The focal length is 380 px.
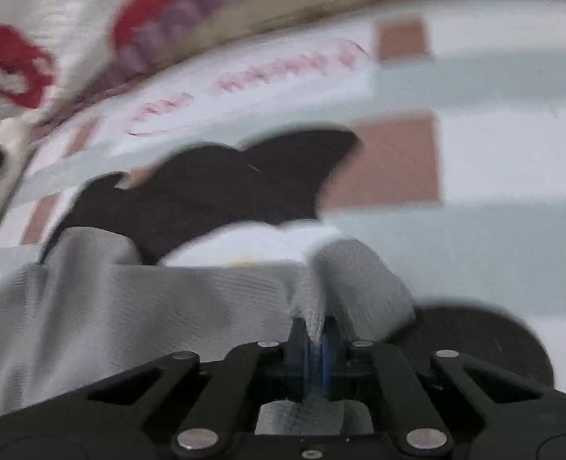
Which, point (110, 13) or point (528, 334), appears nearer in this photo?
point (528, 334)

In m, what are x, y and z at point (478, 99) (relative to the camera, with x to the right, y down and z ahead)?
(0.122, -0.084, 0.214)

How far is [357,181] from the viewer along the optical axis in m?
0.223

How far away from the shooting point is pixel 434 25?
10.76 inches

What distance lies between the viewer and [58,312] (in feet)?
0.746

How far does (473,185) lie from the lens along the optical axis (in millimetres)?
187

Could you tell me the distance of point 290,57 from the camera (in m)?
0.333

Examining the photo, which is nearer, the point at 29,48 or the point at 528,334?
the point at 528,334

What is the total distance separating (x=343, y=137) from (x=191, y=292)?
13.8 cm

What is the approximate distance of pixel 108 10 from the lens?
0.391 metres

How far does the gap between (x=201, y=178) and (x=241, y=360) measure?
0.723 ft

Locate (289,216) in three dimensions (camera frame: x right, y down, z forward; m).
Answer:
(0.004, -0.008, 0.232)

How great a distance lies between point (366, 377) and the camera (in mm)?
89

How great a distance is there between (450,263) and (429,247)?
0.014 meters

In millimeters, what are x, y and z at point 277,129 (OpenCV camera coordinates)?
(-4, -75, 283)

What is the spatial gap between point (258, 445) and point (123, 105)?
49.4 centimetres

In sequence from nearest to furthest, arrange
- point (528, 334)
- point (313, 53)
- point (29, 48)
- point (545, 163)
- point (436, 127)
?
point (528, 334) → point (545, 163) → point (436, 127) → point (313, 53) → point (29, 48)

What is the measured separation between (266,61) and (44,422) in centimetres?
35.2

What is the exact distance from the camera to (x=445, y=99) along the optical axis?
0.744 feet

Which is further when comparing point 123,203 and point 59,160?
point 59,160

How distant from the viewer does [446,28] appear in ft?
0.866

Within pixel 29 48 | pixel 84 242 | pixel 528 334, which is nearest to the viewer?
pixel 528 334

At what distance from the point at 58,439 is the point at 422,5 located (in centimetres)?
37.7
